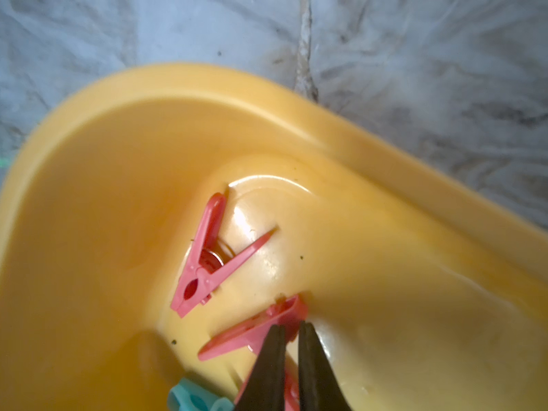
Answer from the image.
Viewed upside down, would the red clothespin at pixel [204, 273] look higher in the photo than the teal clothespin at pixel [188, 397]?
Answer: no
In top-left-origin pixel coordinates, is the y of the red clothespin at pixel [204, 273] minus the y of the teal clothespin at pixel [188, 397] positive or negative?
Answer: negative
